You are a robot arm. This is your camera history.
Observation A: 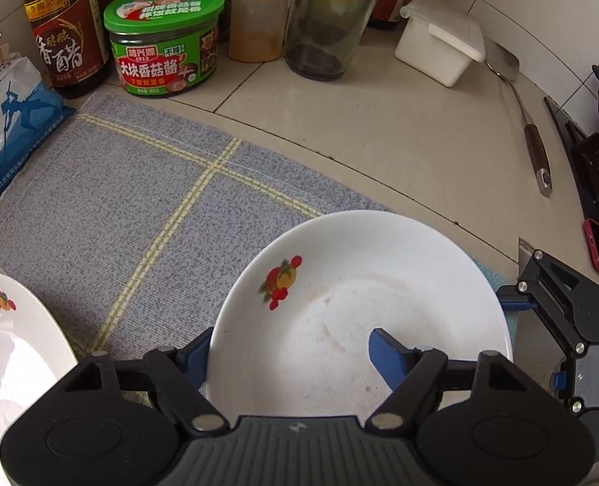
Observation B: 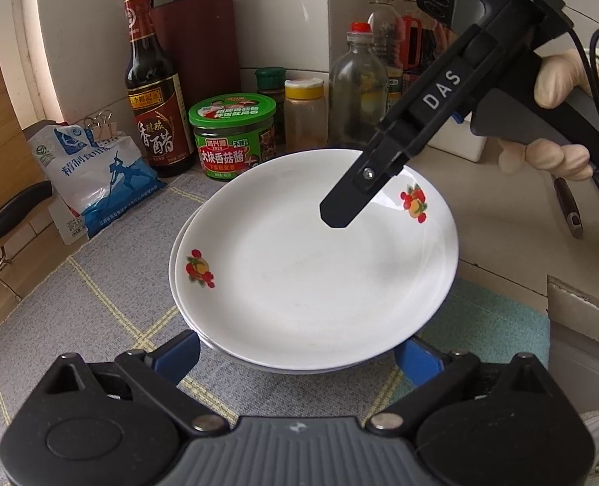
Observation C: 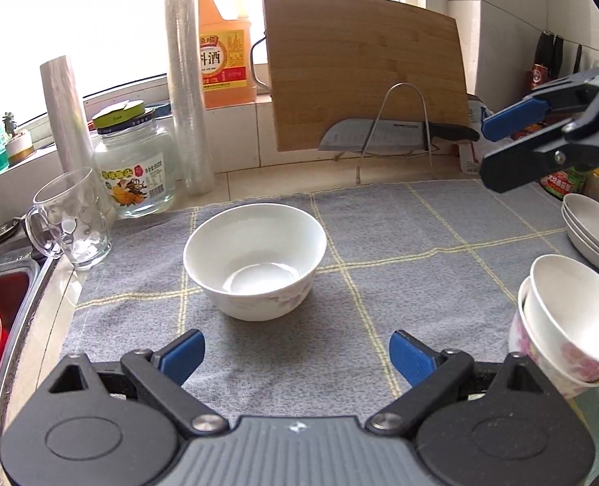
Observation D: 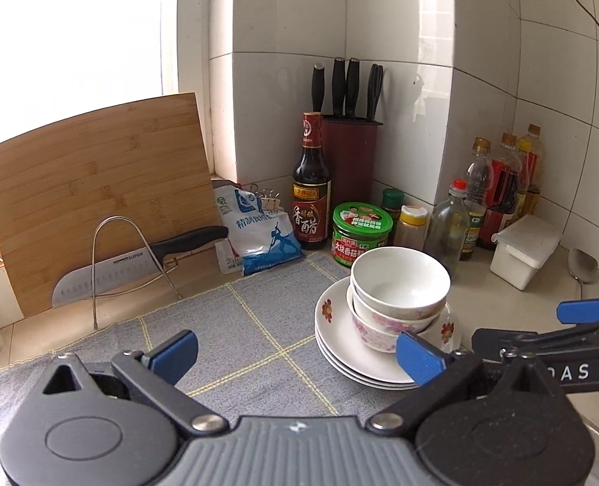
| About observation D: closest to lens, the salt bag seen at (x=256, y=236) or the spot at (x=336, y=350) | the spot at (x=336, y=350) |
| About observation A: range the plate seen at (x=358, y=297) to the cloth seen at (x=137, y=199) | 153 mm |
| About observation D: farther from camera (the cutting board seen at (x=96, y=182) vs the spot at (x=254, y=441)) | the cutting board seen at (x=96, y=182) |
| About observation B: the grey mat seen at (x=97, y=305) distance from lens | 215 mm |
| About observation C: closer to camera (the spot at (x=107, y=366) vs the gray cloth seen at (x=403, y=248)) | the spot at (x=107, y=366) |
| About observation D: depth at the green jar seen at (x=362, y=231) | 472 mm |
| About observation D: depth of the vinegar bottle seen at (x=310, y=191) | 504 mm |
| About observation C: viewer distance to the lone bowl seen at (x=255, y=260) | 281 mm |
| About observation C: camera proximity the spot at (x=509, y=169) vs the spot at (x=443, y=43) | the spot at (x=509, y=169) |
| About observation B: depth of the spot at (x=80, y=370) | 70 mm |
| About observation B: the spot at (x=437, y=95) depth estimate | 97 mm |
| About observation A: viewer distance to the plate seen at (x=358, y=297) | 166 mm |
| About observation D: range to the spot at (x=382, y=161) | 577 mm |
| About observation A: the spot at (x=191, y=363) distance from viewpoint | 101 mm |
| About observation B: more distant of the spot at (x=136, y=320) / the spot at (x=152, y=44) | the spot at (x=152, y=44) |
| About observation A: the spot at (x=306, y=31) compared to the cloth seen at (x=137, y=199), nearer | the cloth seen at (x=137, y=199) |
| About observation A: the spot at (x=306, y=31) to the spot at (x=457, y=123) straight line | 193 mm |
